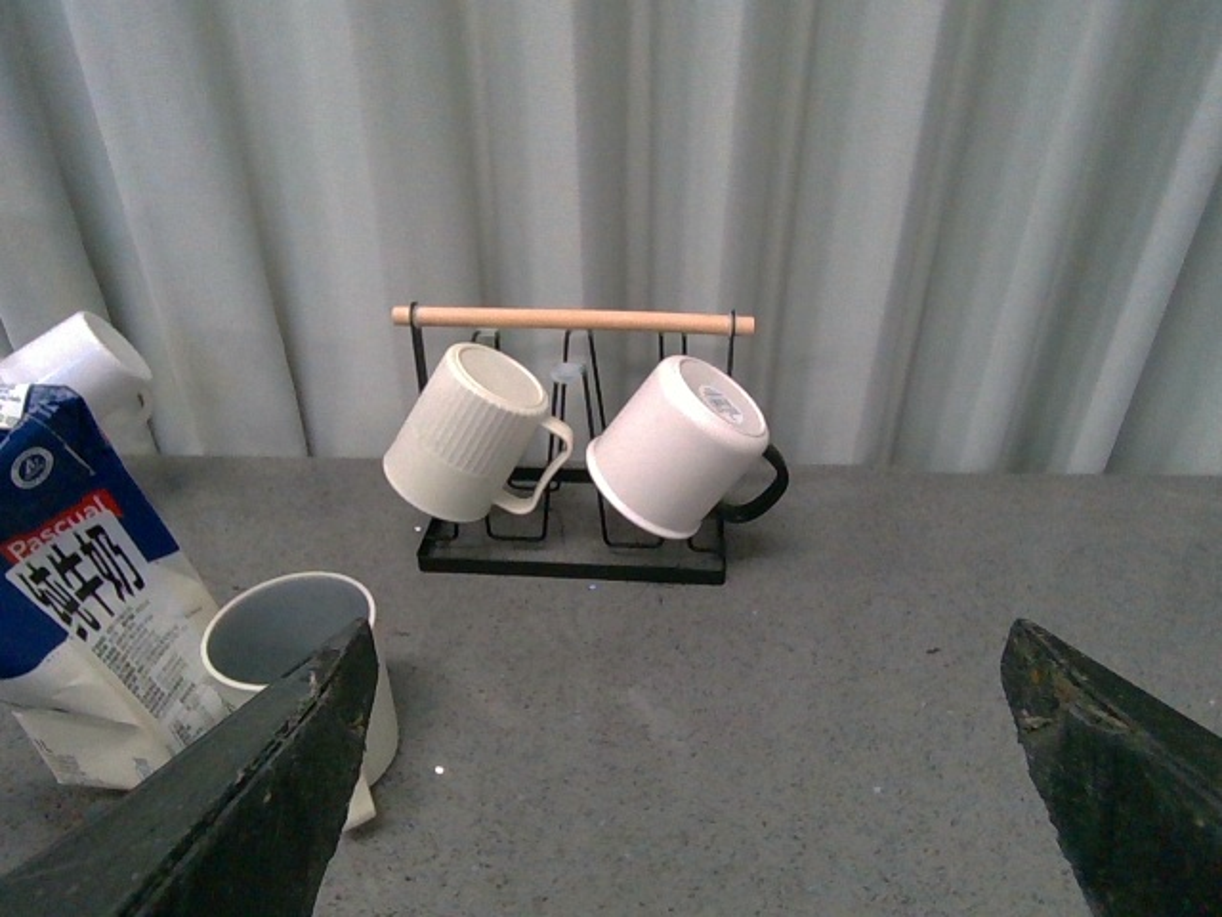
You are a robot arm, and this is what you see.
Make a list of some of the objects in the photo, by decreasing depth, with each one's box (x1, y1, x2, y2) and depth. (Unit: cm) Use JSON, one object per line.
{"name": "black mug rack", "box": [391, 304, 754, 585], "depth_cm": 59.8}
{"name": "white mug", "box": [0, 311, 153, 436], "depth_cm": 52.0}
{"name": "white mug", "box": [384, 342, 573, 523], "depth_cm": 47.2}
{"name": "white mug", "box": [586, 355, 789, 539], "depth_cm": 45.6}
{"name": "white mug", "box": [200, 571, 399, 831], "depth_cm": 40.4}
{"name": "blue and white bag", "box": [0, 384, 229, 789], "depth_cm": 33.6}

